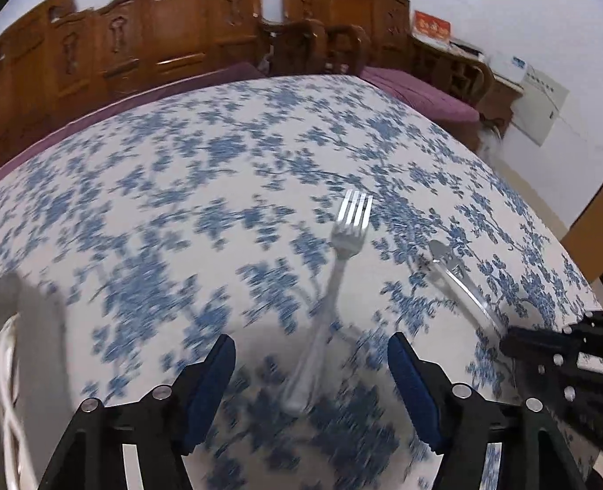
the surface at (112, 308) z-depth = 163 millimeters
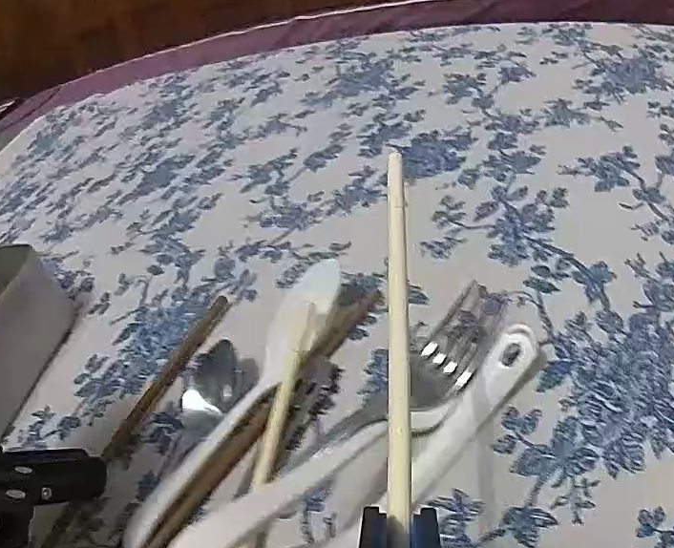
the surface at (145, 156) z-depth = 528 millimeters
